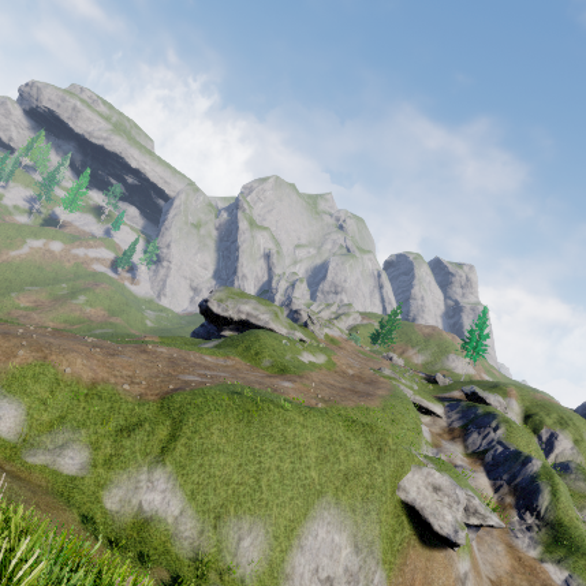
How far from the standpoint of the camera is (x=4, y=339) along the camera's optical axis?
18.7m

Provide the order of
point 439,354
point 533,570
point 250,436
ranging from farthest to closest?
point 439,354, point 533,570, point 250,436

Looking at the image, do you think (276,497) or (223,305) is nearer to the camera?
(276,497)

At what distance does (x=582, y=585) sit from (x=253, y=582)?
732 inches

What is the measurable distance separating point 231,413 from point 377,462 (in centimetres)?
702

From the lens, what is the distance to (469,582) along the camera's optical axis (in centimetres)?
2007

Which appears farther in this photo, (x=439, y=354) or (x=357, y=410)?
(x=439, y=354)

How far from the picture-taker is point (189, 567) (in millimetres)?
14632

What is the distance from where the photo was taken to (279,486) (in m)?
18.0

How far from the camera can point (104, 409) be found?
18.2 metres

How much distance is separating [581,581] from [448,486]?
10.8 meters

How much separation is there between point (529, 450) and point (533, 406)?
54.5 ft

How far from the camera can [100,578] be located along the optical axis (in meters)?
7.29

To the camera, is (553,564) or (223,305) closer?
(553,564)

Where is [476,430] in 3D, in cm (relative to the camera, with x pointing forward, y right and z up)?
(4060, 1594, -1223)

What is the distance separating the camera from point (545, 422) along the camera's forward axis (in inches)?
1970

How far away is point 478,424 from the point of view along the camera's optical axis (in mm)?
41314

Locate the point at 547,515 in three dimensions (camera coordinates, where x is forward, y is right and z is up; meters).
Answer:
(28.79, 15.49, -13.77)

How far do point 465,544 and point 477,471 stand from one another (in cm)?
1581

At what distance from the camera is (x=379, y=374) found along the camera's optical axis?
147ft

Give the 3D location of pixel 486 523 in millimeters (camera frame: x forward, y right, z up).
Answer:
(20912, 8676, -10504)

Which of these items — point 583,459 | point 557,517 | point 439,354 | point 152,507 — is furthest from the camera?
point 439,354

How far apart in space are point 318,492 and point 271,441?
283 centimetres
